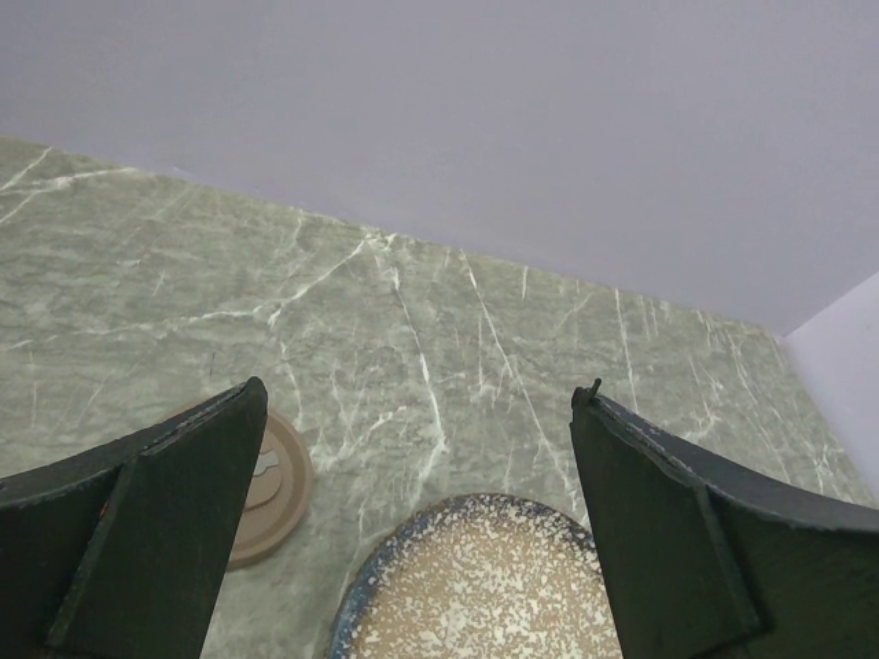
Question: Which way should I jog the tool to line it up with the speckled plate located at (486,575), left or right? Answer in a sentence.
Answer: The lateral correction needed for the speckled plate located at (486,575) is to the right.

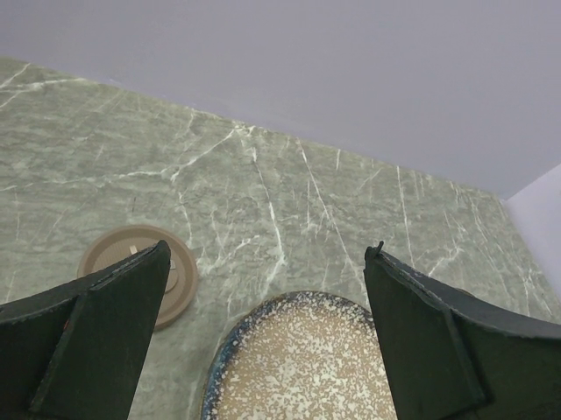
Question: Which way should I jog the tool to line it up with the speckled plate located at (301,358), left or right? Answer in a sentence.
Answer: The lateral correction needed for the speckled plate located at (301,358) is to the right.

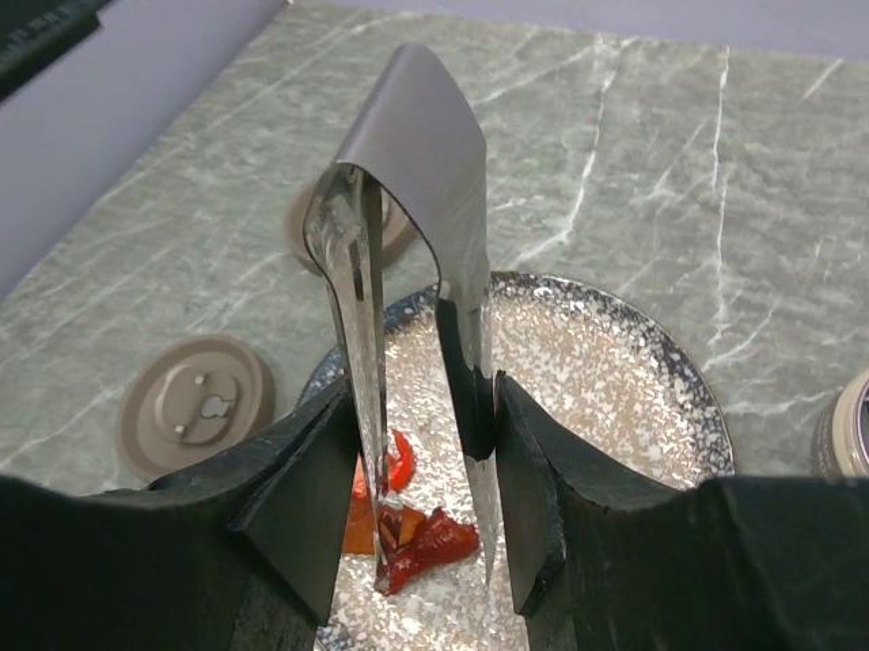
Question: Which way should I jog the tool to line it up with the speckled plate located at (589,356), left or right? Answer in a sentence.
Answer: The lateral correction needed for the speckled plate located at (589,356) is to the right.

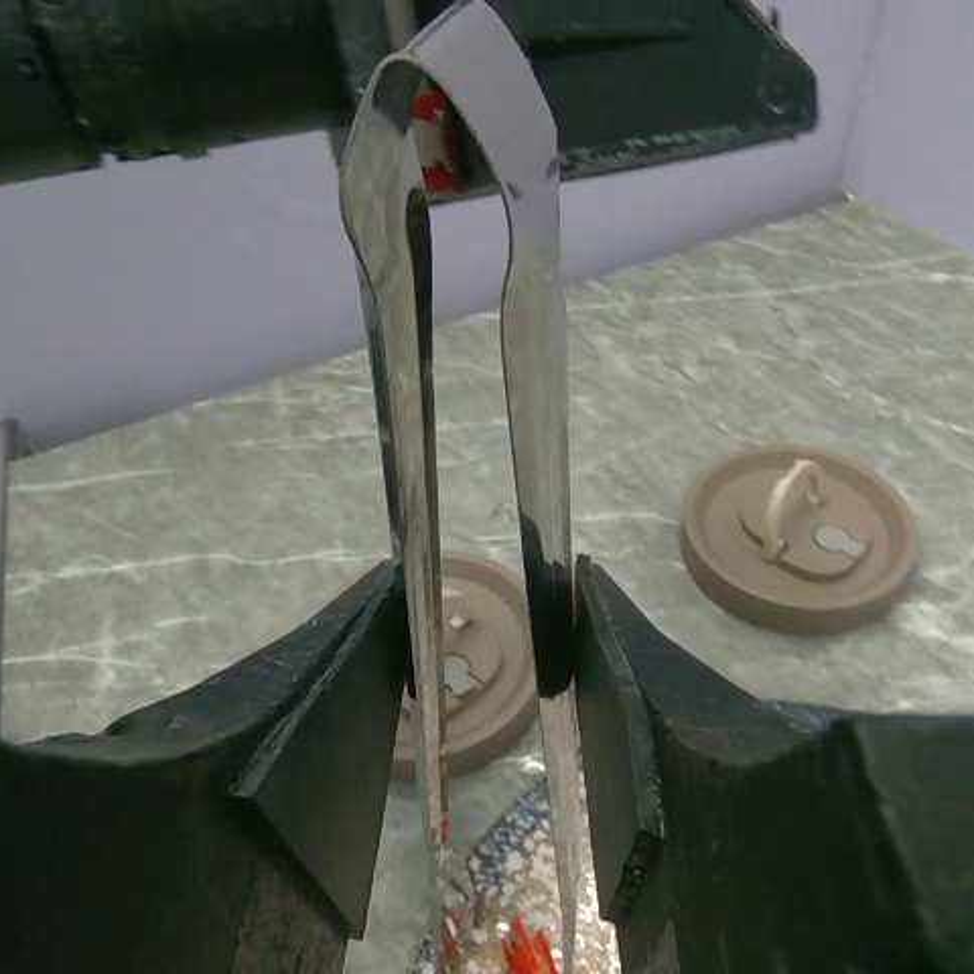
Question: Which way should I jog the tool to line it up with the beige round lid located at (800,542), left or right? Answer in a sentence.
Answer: The lateral correction needed for the beige round lid located at (800,542) is to the right.

